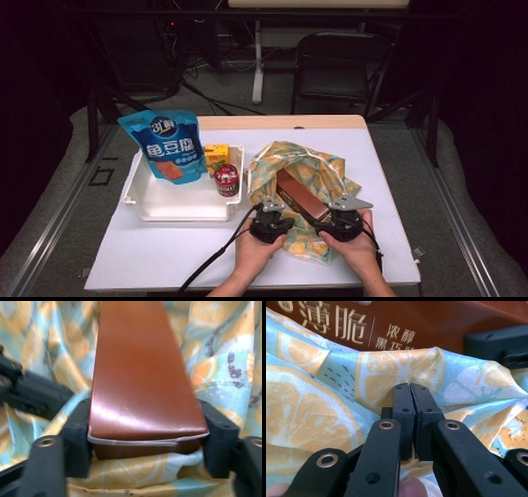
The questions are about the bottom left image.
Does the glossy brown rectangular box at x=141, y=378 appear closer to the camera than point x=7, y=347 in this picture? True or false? True
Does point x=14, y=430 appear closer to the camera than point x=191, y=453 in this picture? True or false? False
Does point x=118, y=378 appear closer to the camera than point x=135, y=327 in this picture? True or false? True
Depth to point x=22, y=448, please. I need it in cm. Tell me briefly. Roughly 11.2 centimetres.
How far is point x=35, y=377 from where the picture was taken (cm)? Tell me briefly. It's 12.2 centimetres away.
